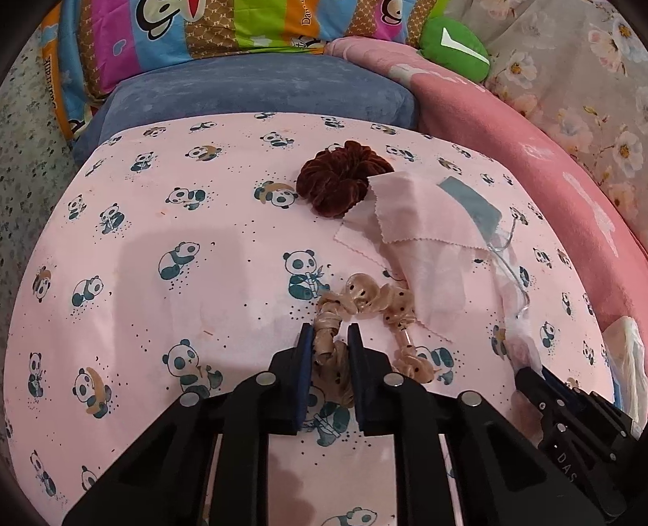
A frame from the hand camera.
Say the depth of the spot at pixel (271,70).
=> 0.449 m
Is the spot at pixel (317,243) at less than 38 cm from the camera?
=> yep
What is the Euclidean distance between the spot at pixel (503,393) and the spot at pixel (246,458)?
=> 0.171 m
